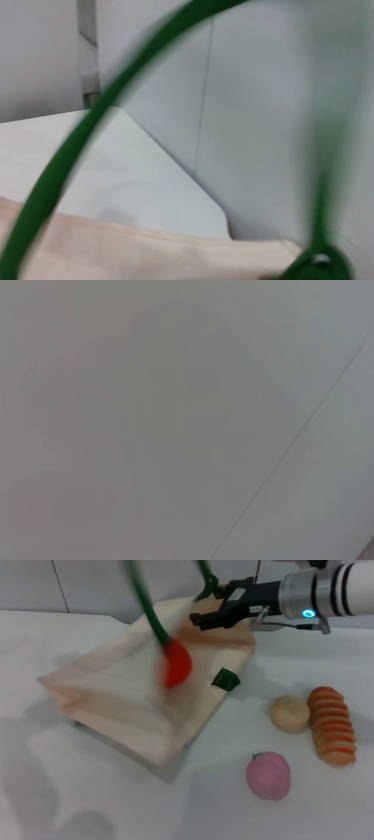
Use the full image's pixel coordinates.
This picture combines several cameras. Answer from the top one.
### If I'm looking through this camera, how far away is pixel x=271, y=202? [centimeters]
43.9cm

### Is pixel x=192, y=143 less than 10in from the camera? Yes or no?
no

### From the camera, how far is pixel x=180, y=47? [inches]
21.1in

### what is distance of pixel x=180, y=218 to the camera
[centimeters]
51.2cm

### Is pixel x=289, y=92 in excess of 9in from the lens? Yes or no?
yes

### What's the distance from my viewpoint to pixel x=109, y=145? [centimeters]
66.9cm

